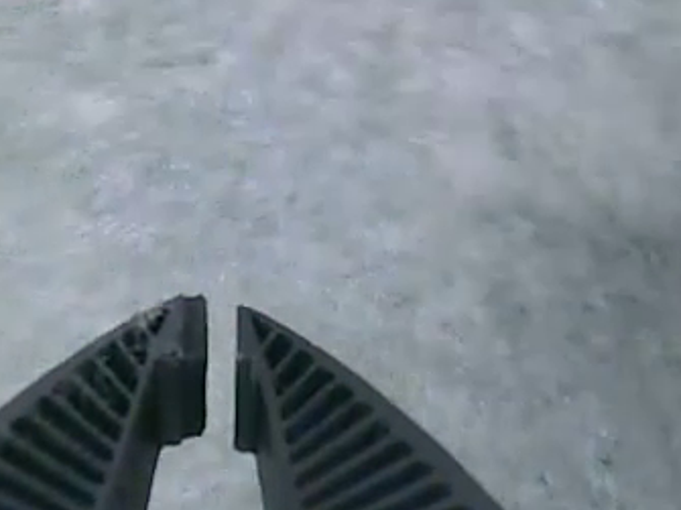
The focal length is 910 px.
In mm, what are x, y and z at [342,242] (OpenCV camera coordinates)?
(1, -4, 294)

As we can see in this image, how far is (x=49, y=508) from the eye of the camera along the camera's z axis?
0.306 feet

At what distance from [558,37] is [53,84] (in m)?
0.171

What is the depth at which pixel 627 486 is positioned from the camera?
11.12 inches

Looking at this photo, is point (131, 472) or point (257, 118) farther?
point (257, 118)

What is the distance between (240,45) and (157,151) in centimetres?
4.6

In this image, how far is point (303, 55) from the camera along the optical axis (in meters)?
0.306

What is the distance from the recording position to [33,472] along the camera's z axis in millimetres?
98

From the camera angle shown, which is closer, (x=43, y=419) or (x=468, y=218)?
(x=43, y=419)

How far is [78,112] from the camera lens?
30.0cm

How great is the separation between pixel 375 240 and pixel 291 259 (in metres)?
0.027

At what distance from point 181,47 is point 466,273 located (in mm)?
121

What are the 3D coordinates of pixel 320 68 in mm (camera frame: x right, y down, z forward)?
(-7, -63, 305)

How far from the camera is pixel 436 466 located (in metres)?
0.101

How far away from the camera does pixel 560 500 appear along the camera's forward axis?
0.923 ft

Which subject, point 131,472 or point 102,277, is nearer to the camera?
point 131,472

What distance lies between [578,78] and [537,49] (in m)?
0.016

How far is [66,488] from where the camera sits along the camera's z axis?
3.78 inches

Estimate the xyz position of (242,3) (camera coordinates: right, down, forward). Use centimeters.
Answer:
(-3.3, -8.7, 30.9)

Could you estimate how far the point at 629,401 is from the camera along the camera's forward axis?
28.7 centimetres

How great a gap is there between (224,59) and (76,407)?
0.212 m
